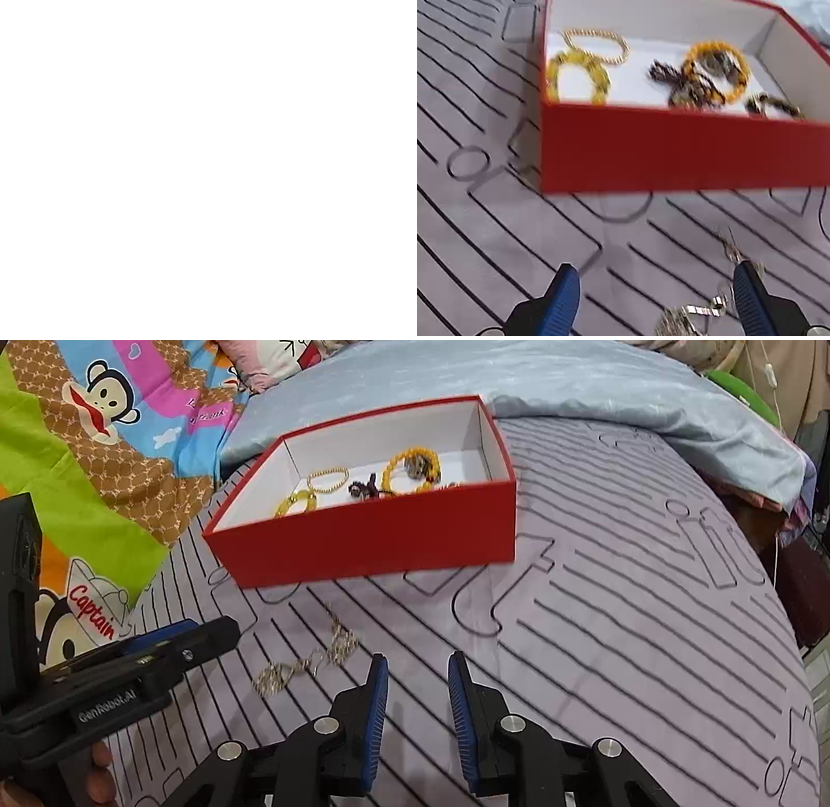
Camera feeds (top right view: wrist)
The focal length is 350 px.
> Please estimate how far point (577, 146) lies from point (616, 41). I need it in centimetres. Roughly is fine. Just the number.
18
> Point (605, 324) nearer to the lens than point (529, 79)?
Yes
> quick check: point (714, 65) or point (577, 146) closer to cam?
point (577, 146)
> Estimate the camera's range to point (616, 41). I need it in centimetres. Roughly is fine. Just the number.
30
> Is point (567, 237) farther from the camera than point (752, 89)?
No
